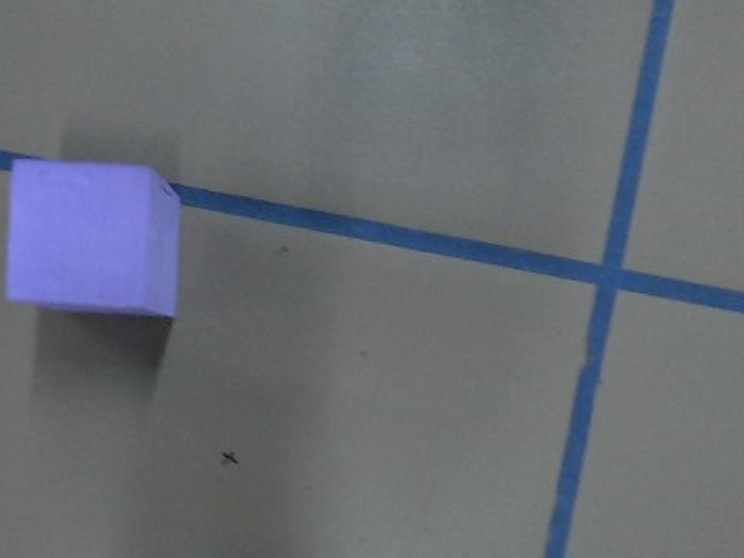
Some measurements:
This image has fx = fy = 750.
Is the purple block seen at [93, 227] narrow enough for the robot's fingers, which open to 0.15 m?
yep
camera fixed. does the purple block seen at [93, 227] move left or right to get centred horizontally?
right
